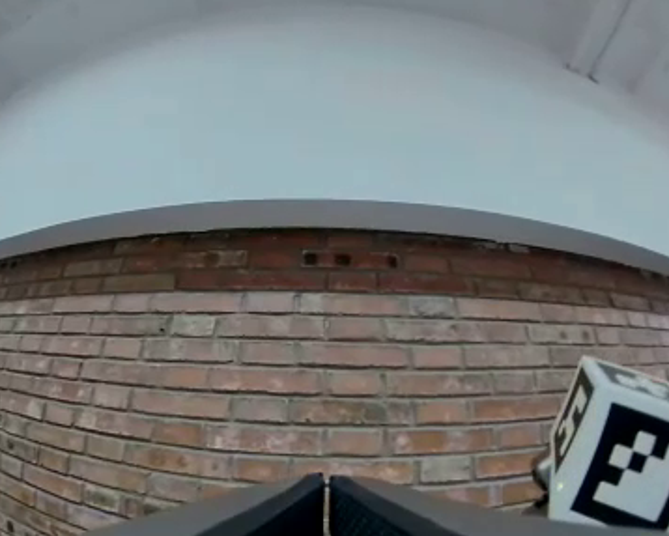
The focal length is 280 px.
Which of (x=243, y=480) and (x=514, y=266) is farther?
(x=514, y=266)

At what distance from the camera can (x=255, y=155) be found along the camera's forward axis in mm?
665

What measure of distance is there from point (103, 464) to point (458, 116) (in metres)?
1.30

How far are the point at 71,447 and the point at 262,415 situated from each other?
0.50m

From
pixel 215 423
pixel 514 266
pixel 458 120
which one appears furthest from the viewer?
pixel 458 120

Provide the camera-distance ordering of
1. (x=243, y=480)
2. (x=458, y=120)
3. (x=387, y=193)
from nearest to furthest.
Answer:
(x=243, y=480) < (x=387, y=193) < (x=458, y=120)

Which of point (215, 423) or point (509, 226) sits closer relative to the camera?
point (215, 423)

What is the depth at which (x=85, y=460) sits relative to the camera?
0.41 m

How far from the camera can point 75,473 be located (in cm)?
38.8

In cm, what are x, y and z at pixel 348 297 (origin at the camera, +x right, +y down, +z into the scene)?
(3.2, 6.6, 63.4)

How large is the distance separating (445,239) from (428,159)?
20.6 cm

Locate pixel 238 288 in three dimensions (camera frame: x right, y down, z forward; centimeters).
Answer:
(-22.4, 4.3, 63.9)

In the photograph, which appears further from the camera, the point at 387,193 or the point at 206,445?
the point at 387,193

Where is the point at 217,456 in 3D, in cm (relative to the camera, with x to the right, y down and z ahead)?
(-23.3, 36.1, 44.3)

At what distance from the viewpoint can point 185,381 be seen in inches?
20.49

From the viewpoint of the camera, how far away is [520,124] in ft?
2.77

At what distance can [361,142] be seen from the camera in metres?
0.70

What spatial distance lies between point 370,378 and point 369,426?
99 mm

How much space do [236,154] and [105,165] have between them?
409 millimetres

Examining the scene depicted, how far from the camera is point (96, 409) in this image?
1.550ft

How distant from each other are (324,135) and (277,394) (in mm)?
625

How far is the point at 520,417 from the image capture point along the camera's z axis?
0.50 meters

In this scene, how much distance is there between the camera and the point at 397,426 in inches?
19.29
